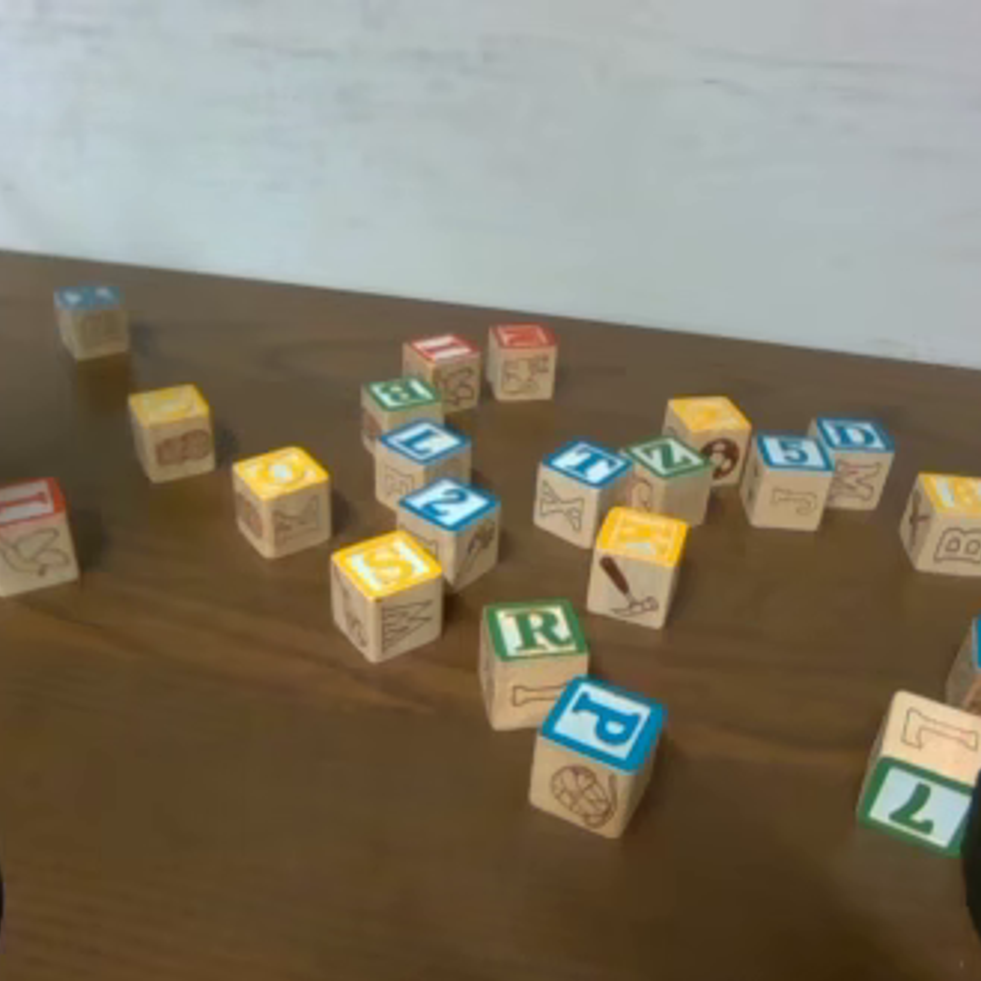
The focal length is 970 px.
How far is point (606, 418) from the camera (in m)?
0.500
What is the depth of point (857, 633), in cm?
36.8
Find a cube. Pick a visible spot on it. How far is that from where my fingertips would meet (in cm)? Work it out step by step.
Where the fingertips would meet: pixel (470, 887), depth ≈ 9.5 cm
Cube: pixel (591, 764), depth ≈ 27.2 cm
Ahead = object depth - fingertip depth = 27.2 - 9.5 = 17.7 cm
Right of the fingertips ≈ 3.4 cm
Down from the fingertips ≈ 3.1 cm
Distance = √(ahead² + right² + down²) = √(17.7² + 3.4² + 3.1²) = 18.3 cm
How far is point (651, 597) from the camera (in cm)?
35.5
